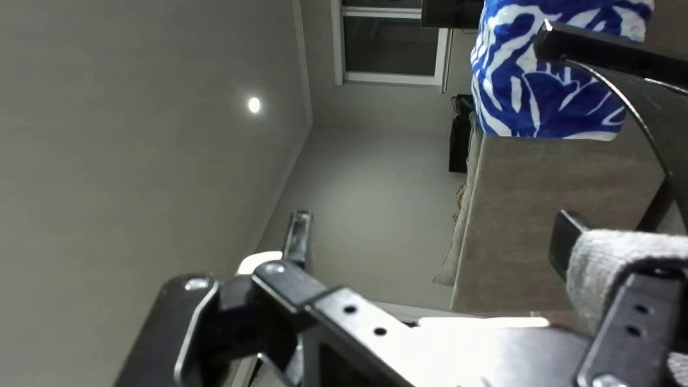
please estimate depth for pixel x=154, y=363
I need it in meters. about 0.08m
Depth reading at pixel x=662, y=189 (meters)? about 1.63m
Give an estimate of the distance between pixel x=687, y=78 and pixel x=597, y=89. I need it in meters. about 1.00m
